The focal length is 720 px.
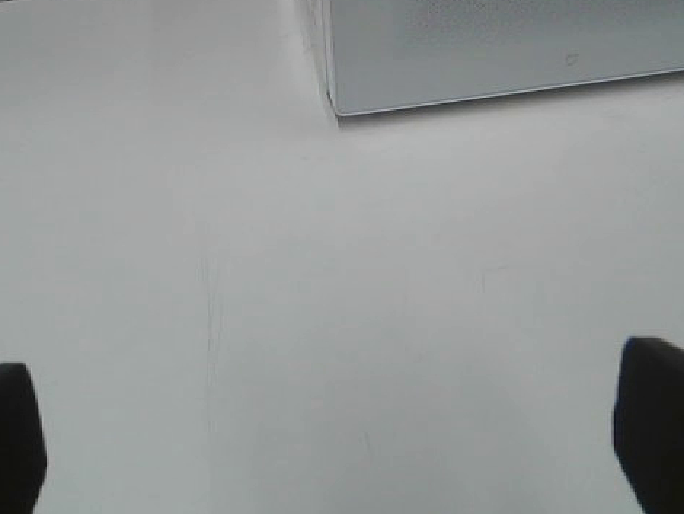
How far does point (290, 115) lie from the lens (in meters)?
0.544

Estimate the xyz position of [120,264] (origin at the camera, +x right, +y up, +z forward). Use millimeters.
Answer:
(-144, -5, 465)

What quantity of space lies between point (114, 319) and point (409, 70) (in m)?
0.254

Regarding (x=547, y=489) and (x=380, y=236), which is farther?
(x=380, y=236)

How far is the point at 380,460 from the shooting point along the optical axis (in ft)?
1.234

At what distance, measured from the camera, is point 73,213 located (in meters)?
0.495

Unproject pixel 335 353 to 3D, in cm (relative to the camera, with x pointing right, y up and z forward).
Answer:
(-0.4, -5.5, 41.6)

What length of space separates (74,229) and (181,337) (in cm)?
12.2

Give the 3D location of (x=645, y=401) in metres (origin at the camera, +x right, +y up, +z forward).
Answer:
(0.047, -0.022, 0.114)

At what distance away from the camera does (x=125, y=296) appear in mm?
450

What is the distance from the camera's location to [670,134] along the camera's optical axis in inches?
19.90

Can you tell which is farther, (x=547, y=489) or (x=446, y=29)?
(x=446, y=29)

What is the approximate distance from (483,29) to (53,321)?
331mm

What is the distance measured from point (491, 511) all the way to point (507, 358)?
0.280 feet

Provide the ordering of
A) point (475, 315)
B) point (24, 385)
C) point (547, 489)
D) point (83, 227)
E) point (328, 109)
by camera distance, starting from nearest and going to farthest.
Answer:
1. point (24, 385)
2. point (547, 489)
3. point (475, 315)
4. point (83, 227)
5. point (328, 109)

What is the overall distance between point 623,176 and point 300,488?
293 millimetres

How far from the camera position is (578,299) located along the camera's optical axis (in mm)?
428

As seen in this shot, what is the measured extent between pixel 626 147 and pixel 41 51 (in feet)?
1.578

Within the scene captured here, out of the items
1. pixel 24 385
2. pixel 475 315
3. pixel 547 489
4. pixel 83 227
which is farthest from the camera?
pixel 83 227

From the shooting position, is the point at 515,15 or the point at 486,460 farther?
the point at 515,15

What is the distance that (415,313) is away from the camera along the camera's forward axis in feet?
1.407

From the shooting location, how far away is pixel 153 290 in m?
0.452

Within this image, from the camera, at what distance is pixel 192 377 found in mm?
412
